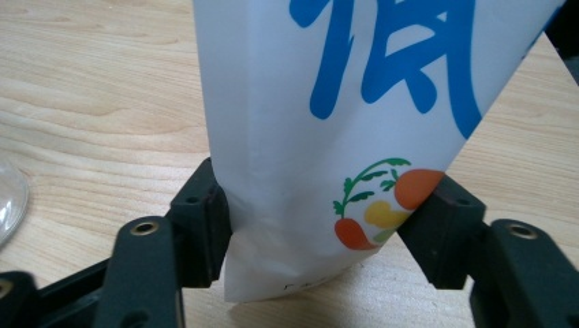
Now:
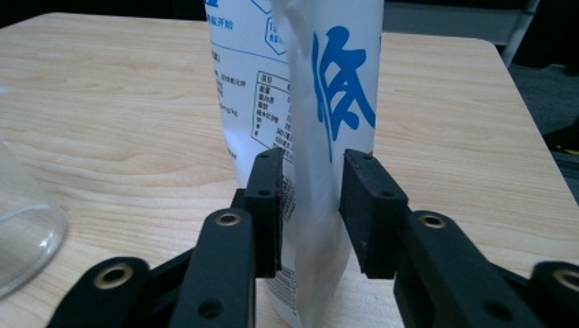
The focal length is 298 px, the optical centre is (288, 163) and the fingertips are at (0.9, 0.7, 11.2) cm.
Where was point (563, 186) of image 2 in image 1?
out of view
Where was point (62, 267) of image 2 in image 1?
[23, 252]
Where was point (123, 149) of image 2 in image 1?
[104, 101]
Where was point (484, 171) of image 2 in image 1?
[539, 154]
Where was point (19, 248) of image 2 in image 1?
out of view
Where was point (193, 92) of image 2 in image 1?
[189, 37]
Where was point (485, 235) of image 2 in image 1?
[552, 231]
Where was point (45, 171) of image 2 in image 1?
[1, 123]
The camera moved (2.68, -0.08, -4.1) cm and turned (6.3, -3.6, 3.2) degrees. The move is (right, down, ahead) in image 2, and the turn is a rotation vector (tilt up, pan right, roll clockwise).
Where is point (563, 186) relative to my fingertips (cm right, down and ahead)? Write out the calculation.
Match in image 1: out of view, so can't triangulate
Depth ~ 20.5 cm
Right of the camera ~ 19.1 cm
Down from the camera ~ 1.6 cm
From the fingertips = (right, down, depth) - fingertips = (19.1, 1.6, 20.5) - (0.9, 0.7, 11.2) = (18.2, 0.9, 9.3) cm
Would closing now pinch that exact spot? no
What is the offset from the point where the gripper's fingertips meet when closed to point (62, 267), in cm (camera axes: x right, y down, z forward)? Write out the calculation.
Match in image 1: (23, 252)
Lens distortion: small
With the camera's turn undone = (23, 252) rotated by (-6.3, 3.6, -3.2) degrees = (51, 298)
Disparity in y = 298 - 267 = 31 px
Pixels from centre = 298 - 163 = 135 px
Depth = (focal length * move down - pixels from centre * move ahead) / disparity = (298 * (-0.08) - 135 * (-4.1)) / 31 = (-23.84 - (-553.5)) / 31 = 529.66 / 31 = 17.1 cm
Right of the camera ~ -13.2 cm
Down from the camera ~ 6.0 cm
From the fingertips = (right, down, depth) - fingertips = (-13.2, 6.0, 17.1) - (0.9, 0.7, 11.2) = (-14.1, 5.3, 5.9) cm
Would closing now pinch that exact spot? no
